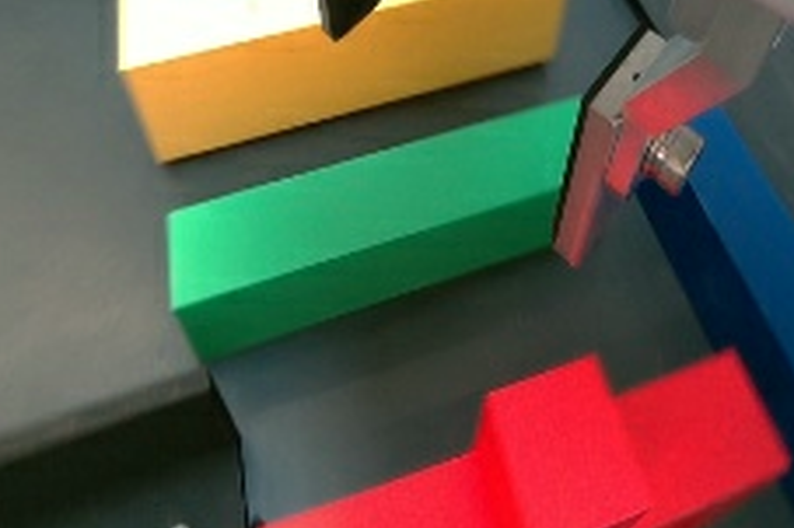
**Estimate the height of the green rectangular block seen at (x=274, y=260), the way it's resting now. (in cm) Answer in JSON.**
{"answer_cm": 3.7}

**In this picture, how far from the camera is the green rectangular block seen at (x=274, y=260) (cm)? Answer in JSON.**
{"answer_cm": 22.3}

